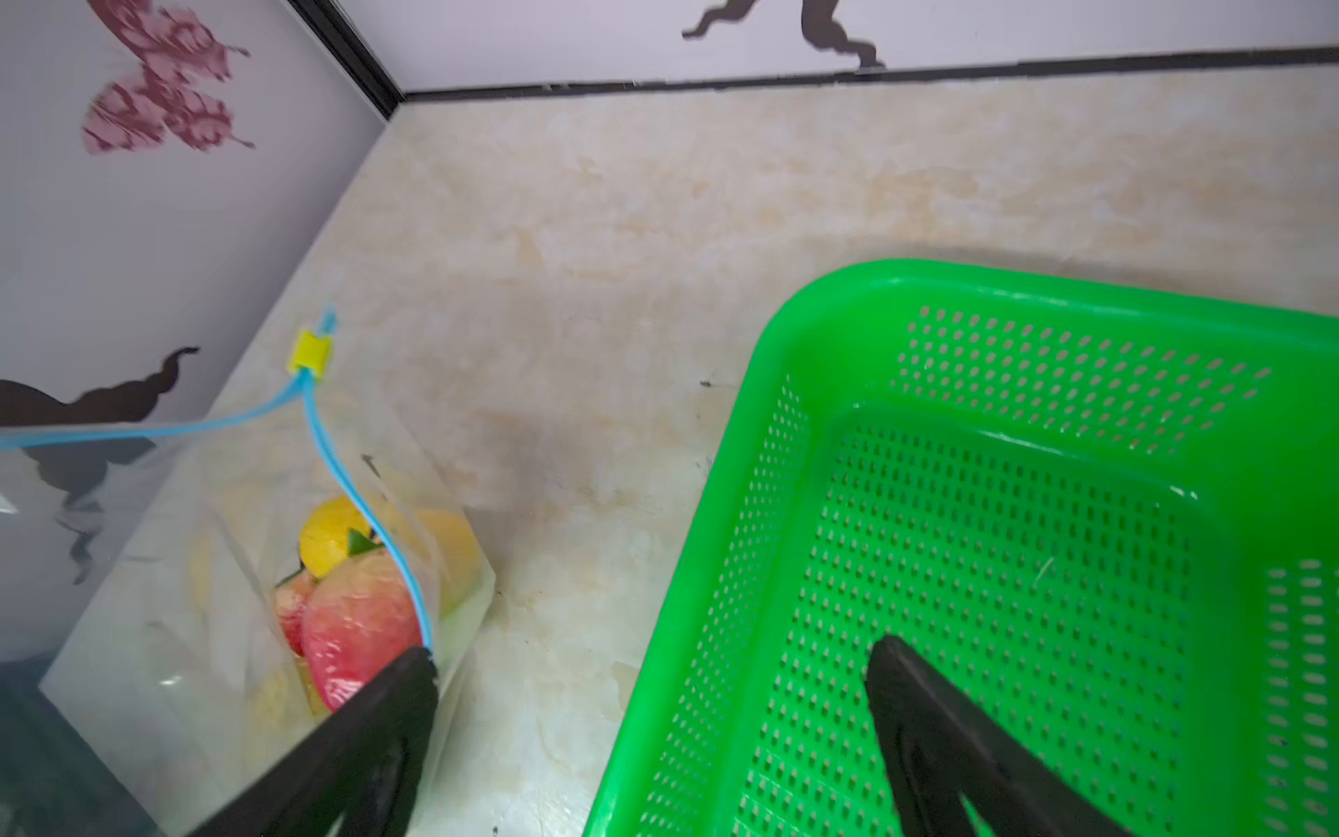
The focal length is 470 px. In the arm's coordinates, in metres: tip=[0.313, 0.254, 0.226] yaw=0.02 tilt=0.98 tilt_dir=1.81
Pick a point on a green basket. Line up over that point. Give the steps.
Green basket: pixel (1016, 507)
Where the gripper would land: (757, 657)
Gap right in the image ~ 0.148 m
Gap up in the image ~ 0.068 m
Image right, in the arm's axes = (cos(yaw), sin(yaw)) = (cos(0.02), sin(0.02)) = (1.000, 0.020)
Image up, in the arm's axes = (-sin(yaw), cos(yaw)) = (-0.020, 1.000)
Move = gap right * image right + gap up * image up = 0.148 * (1.000, 0.020) + 0.068 * (-0.020, 1.000) = (0.147, 0.071) m
Target = tip + move = (0.313, 0.254) + (0.147, 0.071) = (0.460, 0.325) m
Distance to move = sqrt(0.147**2 + 0.071**2) = 0.163 m
Lined up already (within 0.02 m)? 0.163 >= 0.02, so no
